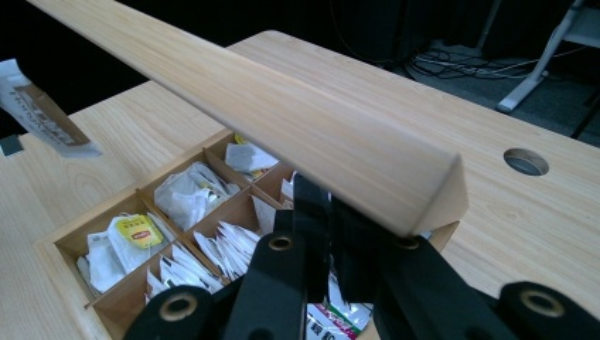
**Is the yellow label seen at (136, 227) narrow enough for the robot's fingers, which open to 0.47 inches? Format: JSON**
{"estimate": false}

**The yellow label doesn't move. Which way, right or left, does the packet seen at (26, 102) need to travel in the image to reach it? Format: JSON**
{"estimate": "right"}

**The yellow label doesn't move. Which direction in the frame, up or down, does the packet have to travel to reach it? Format: JSON**
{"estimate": "down"}

